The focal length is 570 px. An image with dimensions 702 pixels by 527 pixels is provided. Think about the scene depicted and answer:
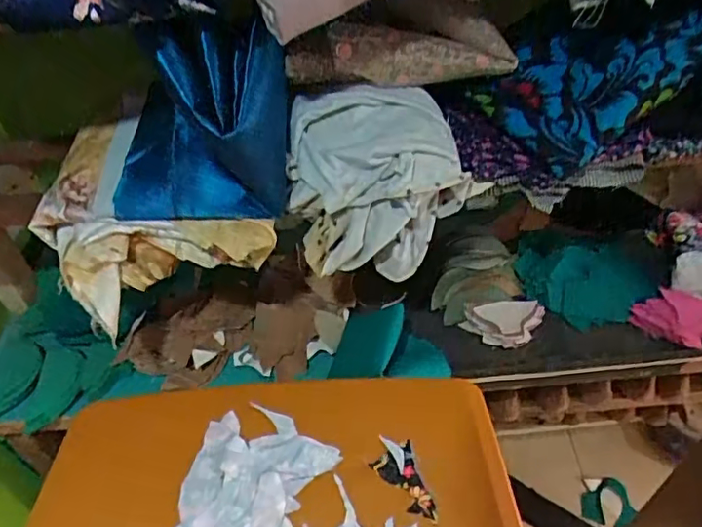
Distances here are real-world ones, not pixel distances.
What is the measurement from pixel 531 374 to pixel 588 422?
1.467 feet

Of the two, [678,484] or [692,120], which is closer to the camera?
[678,484]

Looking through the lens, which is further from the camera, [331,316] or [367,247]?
[331,316]

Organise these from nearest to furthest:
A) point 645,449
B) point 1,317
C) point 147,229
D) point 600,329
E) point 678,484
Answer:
point 678,484 < point 147,229 < point 600,329 < point 1,317 < point 645,449

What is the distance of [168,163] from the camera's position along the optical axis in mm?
604

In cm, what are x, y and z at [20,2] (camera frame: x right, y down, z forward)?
(-27.3, -21.6, 47.0)

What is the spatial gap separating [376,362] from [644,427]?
68.2 centimetres

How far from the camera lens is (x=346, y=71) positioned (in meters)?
0.60

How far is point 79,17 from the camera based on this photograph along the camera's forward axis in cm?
46.3

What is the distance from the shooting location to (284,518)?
1.782 ft

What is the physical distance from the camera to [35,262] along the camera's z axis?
88.1cm

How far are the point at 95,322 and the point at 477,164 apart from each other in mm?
453

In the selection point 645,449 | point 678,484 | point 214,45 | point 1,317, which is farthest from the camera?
point 645,449

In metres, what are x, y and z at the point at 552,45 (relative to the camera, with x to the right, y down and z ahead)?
(0.225, -0.243, 0.633)

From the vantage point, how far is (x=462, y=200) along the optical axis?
0.62m

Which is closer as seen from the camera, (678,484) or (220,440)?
(678,484)

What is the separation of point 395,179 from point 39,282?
0.64 meters

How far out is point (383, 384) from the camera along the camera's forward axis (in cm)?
65.4

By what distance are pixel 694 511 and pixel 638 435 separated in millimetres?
933

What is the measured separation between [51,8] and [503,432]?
1.01m

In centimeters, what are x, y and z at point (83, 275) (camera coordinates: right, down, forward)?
(-28.6, 1.3, 60.6)

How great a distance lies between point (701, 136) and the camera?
0.62 m

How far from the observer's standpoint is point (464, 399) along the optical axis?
0.64 metres
